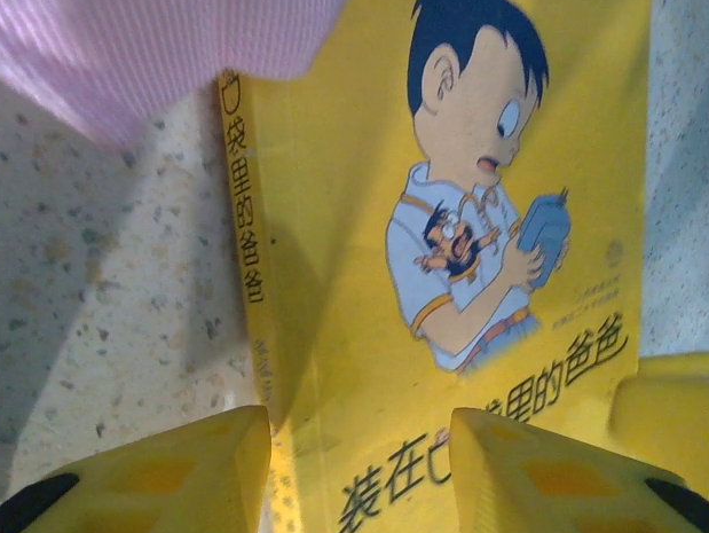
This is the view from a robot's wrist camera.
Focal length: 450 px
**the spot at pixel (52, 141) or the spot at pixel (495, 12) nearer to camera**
The spot at pixel (52, 141)

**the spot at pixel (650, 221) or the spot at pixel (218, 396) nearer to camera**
The spot at pixel (218, 396)

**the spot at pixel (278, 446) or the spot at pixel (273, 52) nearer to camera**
The spot at pixel (273, 52)

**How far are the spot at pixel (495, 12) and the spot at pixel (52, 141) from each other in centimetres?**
10.2 cm

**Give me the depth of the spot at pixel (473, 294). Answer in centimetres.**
11.9 cm

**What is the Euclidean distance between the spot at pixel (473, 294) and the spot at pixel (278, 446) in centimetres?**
6.2 cm

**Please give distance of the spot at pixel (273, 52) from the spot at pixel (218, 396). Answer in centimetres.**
7.1 cm

